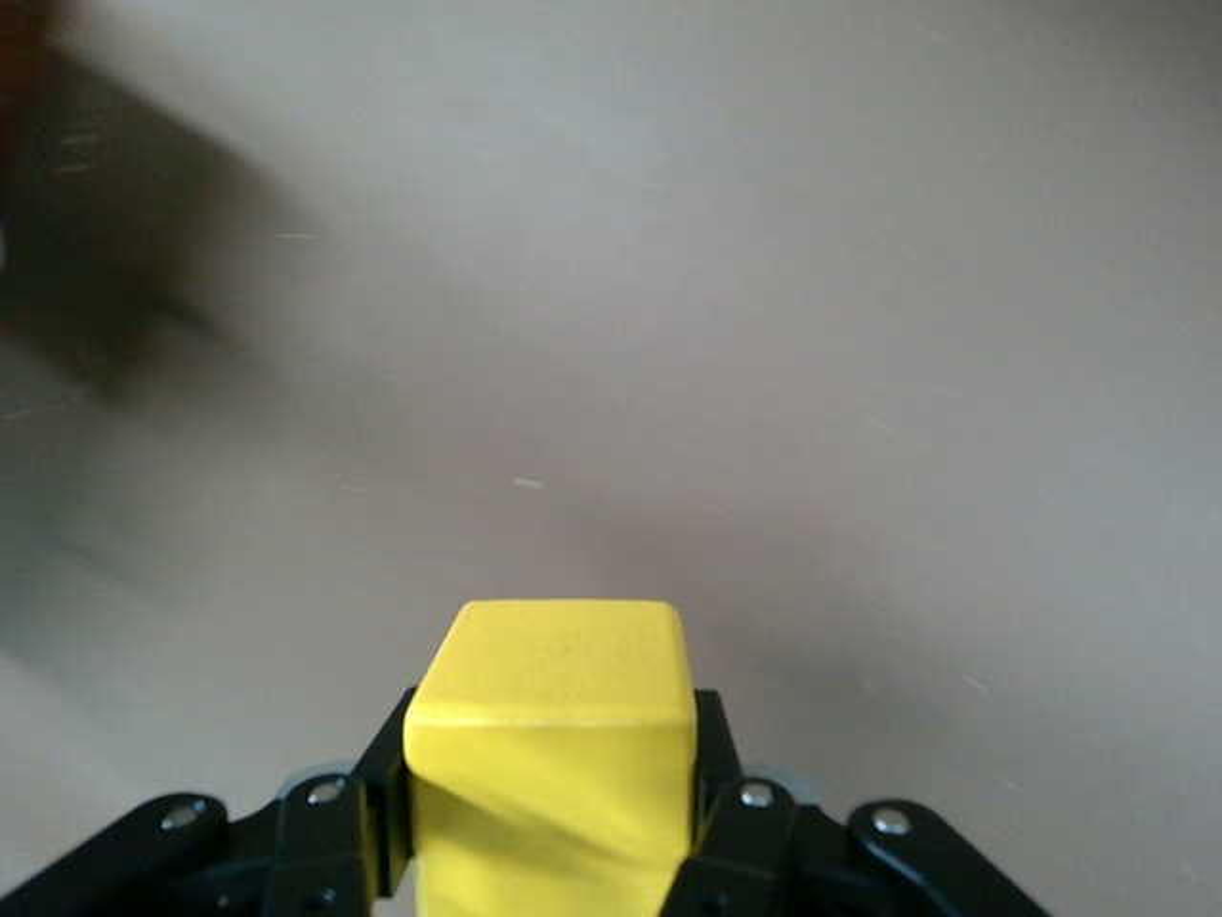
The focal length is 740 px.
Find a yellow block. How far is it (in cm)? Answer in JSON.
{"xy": [548, 730], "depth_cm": 12.3}
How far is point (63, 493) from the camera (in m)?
0.455
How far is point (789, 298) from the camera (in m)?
0.380
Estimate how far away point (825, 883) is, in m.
0.103
